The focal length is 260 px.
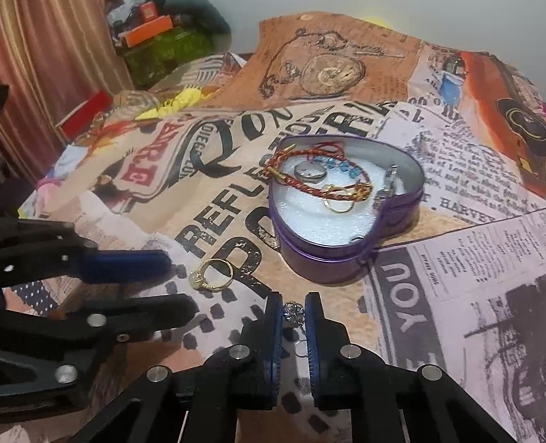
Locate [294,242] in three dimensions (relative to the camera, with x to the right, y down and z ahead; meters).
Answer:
(0.011, 0.010, 0.130)

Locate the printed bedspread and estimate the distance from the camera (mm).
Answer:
[489,253], 128 mm

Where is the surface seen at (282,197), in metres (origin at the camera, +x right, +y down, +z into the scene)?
(0.005, -0.014, 0.149)

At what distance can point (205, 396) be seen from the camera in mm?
58

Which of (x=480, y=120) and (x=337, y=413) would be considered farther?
(x=480, y=120)

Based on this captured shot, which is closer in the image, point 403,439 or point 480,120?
point 403,439

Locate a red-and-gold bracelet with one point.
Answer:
(318, 177)

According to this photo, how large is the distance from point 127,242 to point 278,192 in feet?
0.391

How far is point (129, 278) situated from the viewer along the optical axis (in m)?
0.125

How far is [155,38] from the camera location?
1106 mm

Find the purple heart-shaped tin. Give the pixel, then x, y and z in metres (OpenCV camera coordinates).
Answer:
(340,253), at (0.032, 0.015, 0.123)

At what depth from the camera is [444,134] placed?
20.5 centimetres

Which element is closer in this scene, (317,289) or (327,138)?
(317,289)

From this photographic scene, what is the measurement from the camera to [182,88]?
0.903 m

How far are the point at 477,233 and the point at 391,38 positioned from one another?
2.099ft

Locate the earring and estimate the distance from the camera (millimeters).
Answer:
(294,311), 130 millimeters

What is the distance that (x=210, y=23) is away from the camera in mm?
1250

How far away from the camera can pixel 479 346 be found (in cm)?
9.4

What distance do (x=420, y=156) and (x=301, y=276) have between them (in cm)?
14.5

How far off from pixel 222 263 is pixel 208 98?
19.45 inches

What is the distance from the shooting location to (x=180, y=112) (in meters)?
0.442
